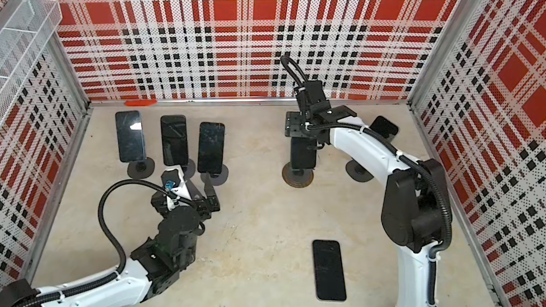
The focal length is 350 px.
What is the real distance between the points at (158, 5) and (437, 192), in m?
0.834
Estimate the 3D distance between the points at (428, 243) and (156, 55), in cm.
92.0
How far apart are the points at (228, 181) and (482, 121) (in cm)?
71.1
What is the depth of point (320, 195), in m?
1.032
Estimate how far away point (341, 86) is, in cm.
124.9
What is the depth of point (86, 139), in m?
1.149
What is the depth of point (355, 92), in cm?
126.6
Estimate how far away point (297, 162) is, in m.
0.958
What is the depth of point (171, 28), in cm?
105.5
